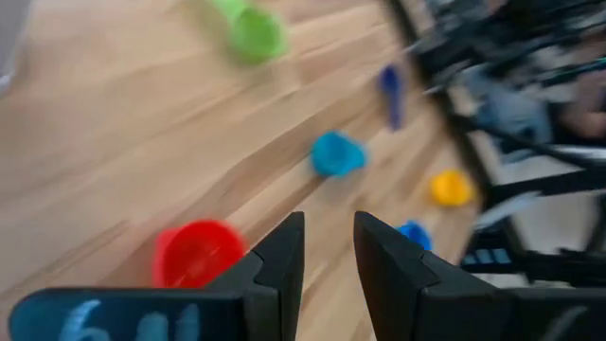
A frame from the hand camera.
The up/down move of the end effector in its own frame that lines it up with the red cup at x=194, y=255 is 11.5 cm down.
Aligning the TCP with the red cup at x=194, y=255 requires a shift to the left.
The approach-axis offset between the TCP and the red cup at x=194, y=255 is 14.7 cm.
